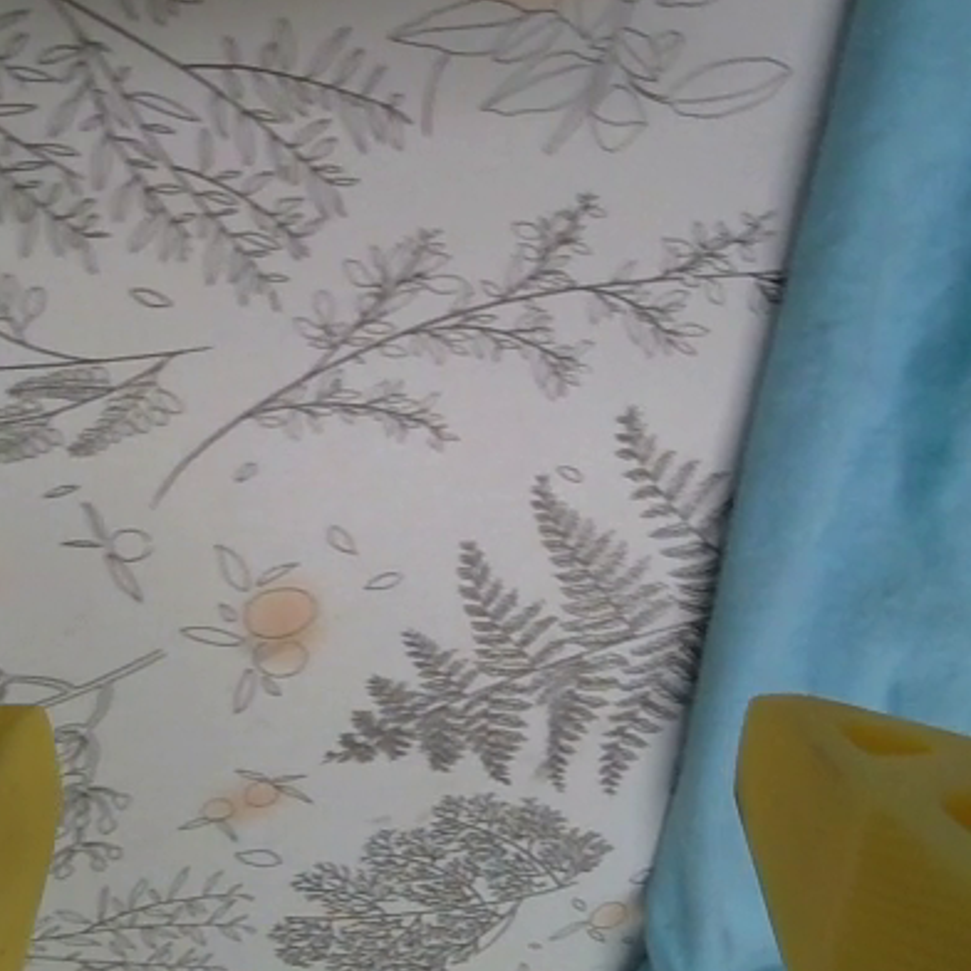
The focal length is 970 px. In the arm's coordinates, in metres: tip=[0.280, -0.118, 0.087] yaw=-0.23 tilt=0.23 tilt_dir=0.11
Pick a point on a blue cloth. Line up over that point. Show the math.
Blue cloth: pixel (947, 561)
Spot straight below the gripper: (298, 438)
Gap right in the image ≈ 0.129 m
Gap up in the image ≈ -0.040 m
Image right, in the arm's axes = (cos(yaw), sin(yaw)) = (cos(-0.23), sin(-0.23)) = (0.974, -0.228)
Image up, in the arm's axes = (-sin(yaw), cos(yaw)) = (0.228, 0.974)
Move = gap right · image right + gap up · image up = 0.129 · (0.974, -0.228) + (-0.040) · (0.228, 0.974) = (0.117, -0.068) m
New position = tip + move = (0.280, -0.118) + (0.117, -0.068) = (0.397, -0.186) m
Distance to move = √(0.117² + (-0.068)²) = 0.135 m
Lined up before the move (within 0.02 m)? 0.135 ≥ 0.02, so no
